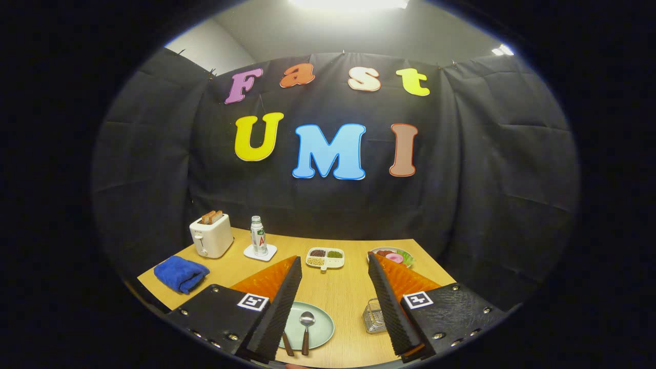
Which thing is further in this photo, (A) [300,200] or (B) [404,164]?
(A) [300,200]

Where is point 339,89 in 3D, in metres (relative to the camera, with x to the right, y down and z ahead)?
(0.033, -0.607, 0.724)

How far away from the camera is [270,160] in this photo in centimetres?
82.4

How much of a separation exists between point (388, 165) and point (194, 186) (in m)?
1.29

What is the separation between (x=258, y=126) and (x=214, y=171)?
1.445ft

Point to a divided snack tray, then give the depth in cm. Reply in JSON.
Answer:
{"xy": [325, 257], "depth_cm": 64.7}

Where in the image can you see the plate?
(321, 321)

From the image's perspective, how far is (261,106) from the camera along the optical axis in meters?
0.78

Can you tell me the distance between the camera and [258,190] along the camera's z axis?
0.86 meters

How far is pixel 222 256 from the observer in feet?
1.84

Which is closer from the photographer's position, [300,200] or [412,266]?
[412,266]

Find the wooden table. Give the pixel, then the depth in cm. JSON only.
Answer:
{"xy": [348, 297], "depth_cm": 41.3}

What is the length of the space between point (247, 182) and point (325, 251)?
0.60 metres

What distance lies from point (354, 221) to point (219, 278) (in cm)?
68.6

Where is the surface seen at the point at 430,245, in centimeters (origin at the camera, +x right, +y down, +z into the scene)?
(54.7, 34.9, 77.8)

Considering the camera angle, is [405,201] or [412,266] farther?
[405,201]

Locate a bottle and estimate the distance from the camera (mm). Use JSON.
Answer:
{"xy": [258, 236], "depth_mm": 612}

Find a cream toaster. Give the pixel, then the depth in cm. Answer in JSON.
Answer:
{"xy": [211, 236], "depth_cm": 50.9}

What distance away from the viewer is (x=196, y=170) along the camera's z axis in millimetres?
897

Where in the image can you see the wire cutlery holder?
(373, 316)

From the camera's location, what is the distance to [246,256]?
0.60m

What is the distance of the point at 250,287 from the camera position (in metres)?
0.08

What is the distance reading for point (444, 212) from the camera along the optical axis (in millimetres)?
719
